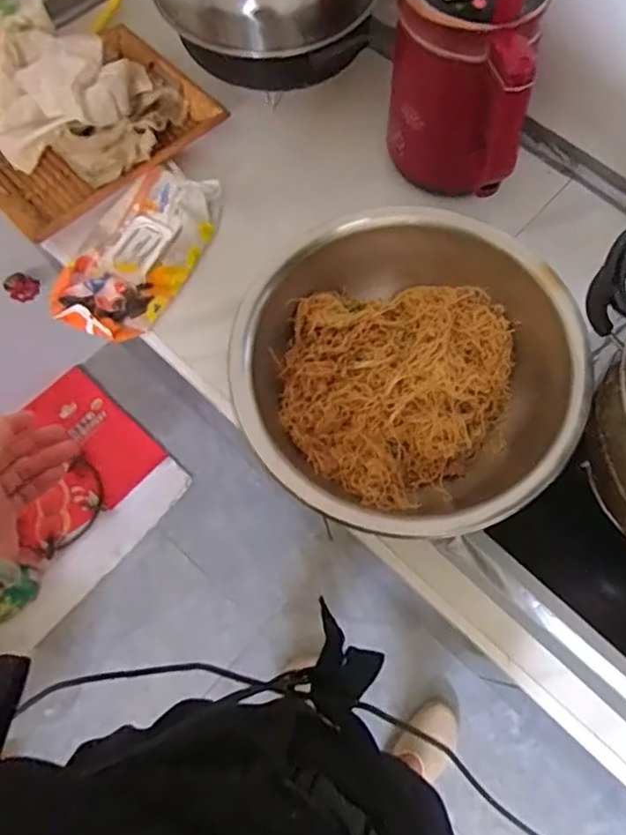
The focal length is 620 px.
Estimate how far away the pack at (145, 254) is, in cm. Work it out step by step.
Edges: (203, 180), (85, 333)
True size: about 25.7 cm
Size in pixels = sqrt((203 - 85)^2 + (333 - 180)^2) = 193 px
Distance from the camera = focal length * true size / size in pixels = 620 * 25.7 / 193 = 82.6 cm
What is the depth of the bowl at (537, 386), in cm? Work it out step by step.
Edges: (227, 373), (591, 373)
True size: about 41.1 cm
Size in pixels = 591 - 227 = 364 px
Distance from the camera = focal length * true size / size in pixels = 620 * 41.1 / 364 = 70.0 cm
